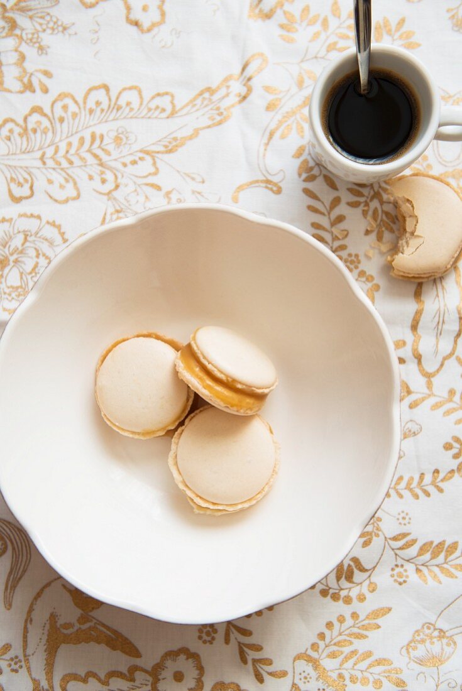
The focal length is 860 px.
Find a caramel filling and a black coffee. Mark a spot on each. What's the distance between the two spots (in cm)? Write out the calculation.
Caramel filling: pixel (218, 385), depth ≈ 37.4 cm
Black coffee: pixel (371, 117), depth ≈ 38.9 cm
Difference in the image plane ≈ 13.8 cm
Depth difference = 38.9 - 37.4 = 1.5 cm
Straight-line distance = √(difference in the image plane² + depth difference²) = √(13.8² + 1.5²) = 13.9 cm
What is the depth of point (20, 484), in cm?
37.3
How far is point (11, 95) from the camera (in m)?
0.415
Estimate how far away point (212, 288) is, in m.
0.411
